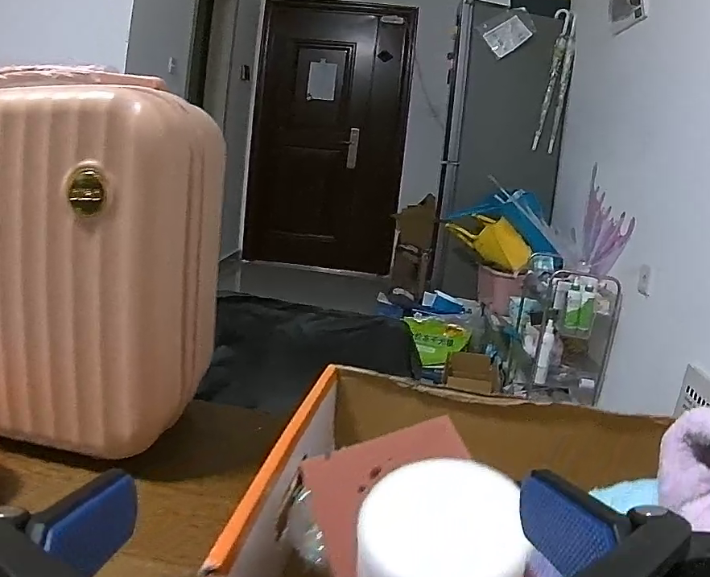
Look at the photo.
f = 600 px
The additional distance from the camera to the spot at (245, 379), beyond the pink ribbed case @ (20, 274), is 0.85 m.
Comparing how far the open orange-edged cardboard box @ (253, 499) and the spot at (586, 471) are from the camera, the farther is the spot at (586, 471).
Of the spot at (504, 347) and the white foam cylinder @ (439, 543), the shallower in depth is the white foam cylinder @ (439, 543).
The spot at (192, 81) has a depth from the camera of 3.51 m.
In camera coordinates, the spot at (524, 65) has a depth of 2.70 m.
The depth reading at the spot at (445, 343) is 2.50 m.
